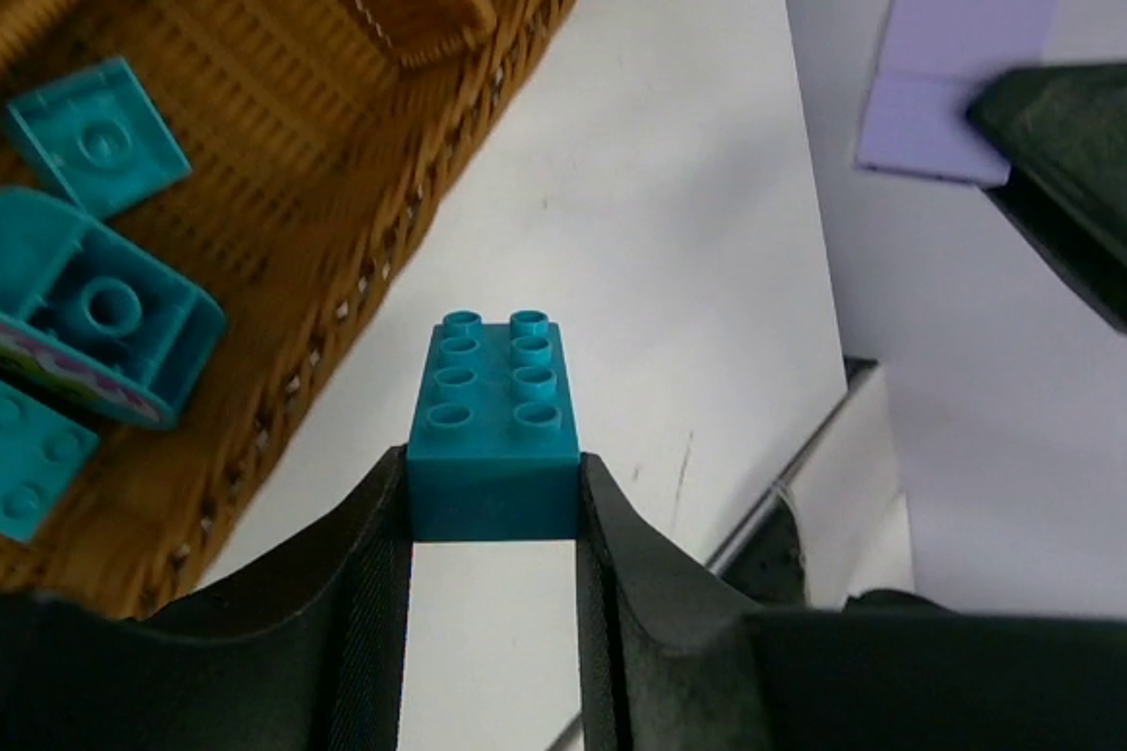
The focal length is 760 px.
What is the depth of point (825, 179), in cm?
59.1
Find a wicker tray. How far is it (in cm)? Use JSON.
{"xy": [330, 53], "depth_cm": 26.5}
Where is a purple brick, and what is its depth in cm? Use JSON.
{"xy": [916, 134], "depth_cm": 16.5}
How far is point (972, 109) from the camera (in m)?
0.158
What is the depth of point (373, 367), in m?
0.294
